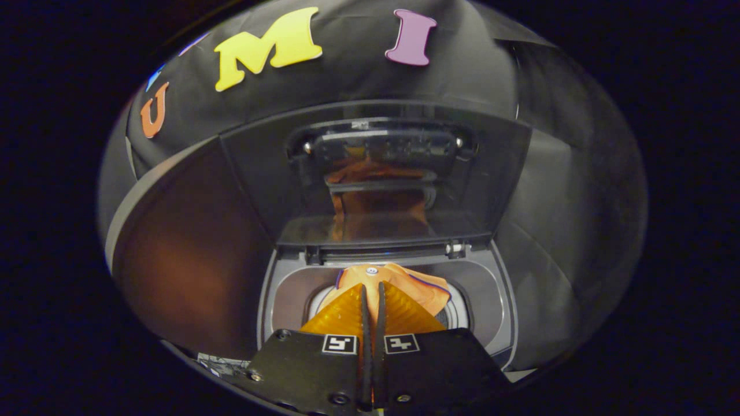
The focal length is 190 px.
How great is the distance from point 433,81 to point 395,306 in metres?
0.651

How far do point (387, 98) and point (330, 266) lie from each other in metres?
0.558

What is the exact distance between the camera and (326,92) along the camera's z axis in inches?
16.98

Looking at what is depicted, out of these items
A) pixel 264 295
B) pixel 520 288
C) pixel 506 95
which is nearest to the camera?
pixel 264 295

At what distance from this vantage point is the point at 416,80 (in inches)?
16.91

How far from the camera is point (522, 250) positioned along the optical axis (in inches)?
18.60

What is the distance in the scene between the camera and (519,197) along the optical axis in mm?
455

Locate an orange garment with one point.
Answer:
(416,286)

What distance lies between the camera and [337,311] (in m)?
0.099

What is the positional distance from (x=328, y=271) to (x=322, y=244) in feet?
0.149

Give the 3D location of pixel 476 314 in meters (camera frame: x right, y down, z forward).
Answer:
(0.154, 0.182, 0.209)

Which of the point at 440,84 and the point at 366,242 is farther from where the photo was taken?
the point at 440,84

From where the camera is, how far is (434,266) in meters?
0.243

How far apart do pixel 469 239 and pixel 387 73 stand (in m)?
0.556

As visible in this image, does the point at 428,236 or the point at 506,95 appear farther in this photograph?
the point at 506,95

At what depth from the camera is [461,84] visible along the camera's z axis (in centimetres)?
38.9

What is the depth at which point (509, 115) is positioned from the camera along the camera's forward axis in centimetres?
37.1

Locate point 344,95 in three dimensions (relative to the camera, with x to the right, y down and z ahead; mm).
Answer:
(-92, -400, 452)

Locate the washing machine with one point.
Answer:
[509, 323]
